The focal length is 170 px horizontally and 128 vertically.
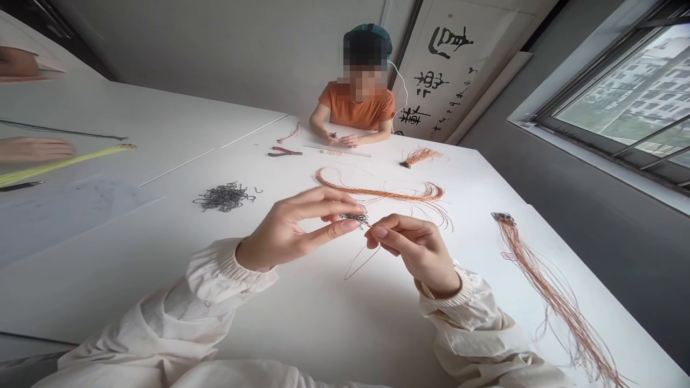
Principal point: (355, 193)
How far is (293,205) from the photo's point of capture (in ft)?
0.53

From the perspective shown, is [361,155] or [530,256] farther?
[361,155]

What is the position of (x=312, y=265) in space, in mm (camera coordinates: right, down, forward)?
(-81, 181, 322)

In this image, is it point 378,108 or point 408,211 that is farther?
point 378,108

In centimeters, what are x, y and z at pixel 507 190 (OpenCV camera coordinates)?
(65.9, -1.8, 73.7)

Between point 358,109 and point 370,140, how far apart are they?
0.23m

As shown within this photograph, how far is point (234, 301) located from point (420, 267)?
0.22m

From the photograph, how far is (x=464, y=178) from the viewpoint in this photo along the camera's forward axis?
73.8cm

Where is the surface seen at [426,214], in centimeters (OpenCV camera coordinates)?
(21.8, 8.3, 52.3)

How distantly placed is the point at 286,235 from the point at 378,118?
96.2 centimetres

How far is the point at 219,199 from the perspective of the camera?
437 mm

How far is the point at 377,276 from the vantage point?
0.33 m

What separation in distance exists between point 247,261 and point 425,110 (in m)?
2.01

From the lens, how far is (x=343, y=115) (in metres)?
0.92

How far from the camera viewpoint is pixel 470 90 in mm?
1367

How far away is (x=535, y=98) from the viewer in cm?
104.0

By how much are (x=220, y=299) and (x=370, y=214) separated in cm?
36.3

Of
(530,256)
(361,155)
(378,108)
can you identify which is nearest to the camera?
(530,256)

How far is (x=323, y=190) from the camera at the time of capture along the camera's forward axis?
19.4 centimetres

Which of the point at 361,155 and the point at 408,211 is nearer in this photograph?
the point at 408,211

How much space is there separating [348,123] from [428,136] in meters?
1.21

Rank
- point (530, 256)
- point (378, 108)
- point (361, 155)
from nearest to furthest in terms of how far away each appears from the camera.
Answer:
point (530, 256)
point (361, 155)
point (378, 108)

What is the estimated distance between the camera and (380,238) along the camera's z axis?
0.18 m
